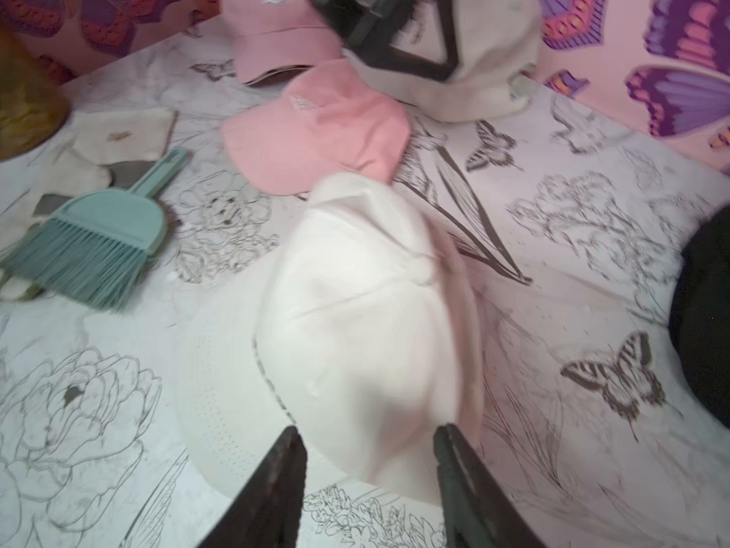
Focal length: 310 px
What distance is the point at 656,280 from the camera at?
297 millimetres
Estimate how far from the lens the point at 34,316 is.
294 millimetres
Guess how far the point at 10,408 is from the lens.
258 millimetres
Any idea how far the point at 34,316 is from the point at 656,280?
597 millimetres
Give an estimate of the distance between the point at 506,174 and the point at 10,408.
517 millimetres
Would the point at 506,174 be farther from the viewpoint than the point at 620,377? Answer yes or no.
Yes
